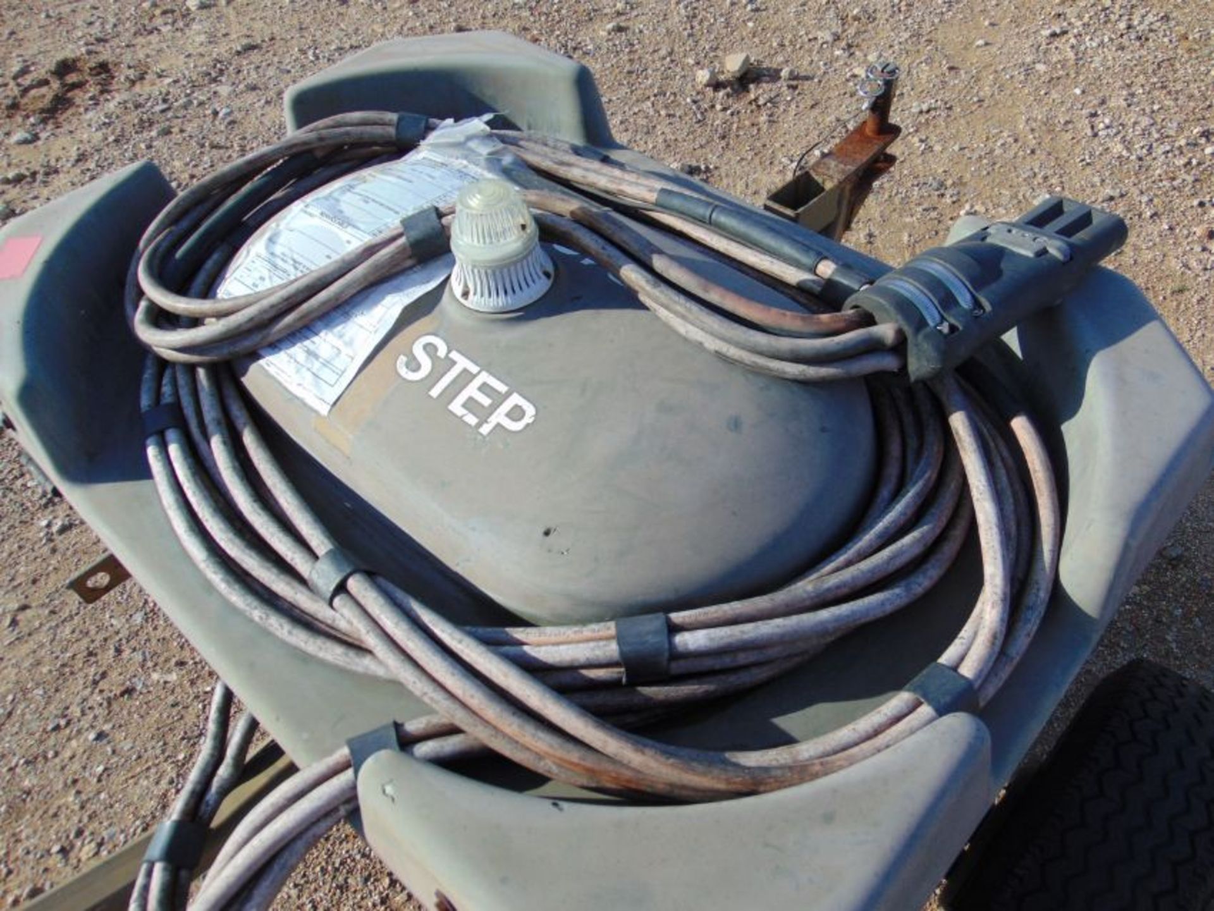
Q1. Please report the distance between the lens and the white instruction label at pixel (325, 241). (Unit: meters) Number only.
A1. 1.50

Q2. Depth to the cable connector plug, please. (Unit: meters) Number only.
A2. 1.37

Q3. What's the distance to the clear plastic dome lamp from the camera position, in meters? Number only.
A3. 1.34

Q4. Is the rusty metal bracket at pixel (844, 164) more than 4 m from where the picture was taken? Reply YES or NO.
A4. NO

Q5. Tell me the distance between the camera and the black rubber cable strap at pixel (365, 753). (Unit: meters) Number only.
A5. 1.23

